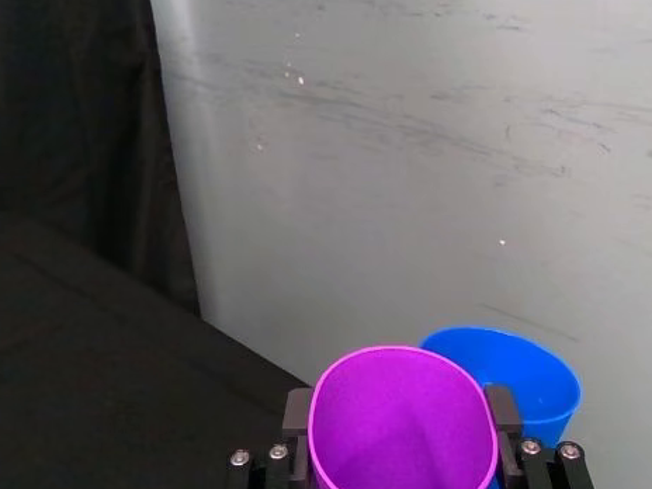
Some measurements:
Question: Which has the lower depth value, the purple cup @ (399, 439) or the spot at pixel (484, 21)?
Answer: purple cup @ (399, 439)

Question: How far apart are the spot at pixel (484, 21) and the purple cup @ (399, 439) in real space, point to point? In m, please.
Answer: 0.507

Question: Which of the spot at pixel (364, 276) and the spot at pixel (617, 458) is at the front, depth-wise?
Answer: spot at pixel (617, 458)

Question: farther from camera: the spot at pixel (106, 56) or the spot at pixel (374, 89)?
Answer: spot at pixel (106, 56)

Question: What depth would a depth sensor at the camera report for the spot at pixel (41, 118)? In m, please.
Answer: 0.750

